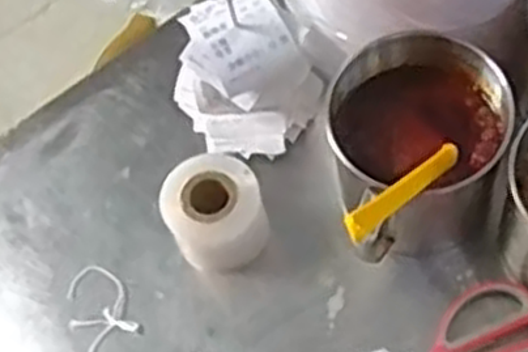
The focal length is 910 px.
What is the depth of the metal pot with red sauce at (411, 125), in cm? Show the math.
Edges: (418, 31), (418, 254)
Physical size ≈ 14.3 cm
Apparent size = 254 − 31 = 223 px
Depth = focal length × physical size ÷ apparent size = 910 × 14.3 ÷ 223 = 58.4 cm
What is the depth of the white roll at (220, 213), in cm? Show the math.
Edges: (213, 154), (213, 272)
Physical size ≈ 7.9 cm
Apparent size = 272 − 154 = 118 px
Depth = focal length × physical size ÷ apparent size = 910 × 7.9 ÷ 118 = 60.9 cm
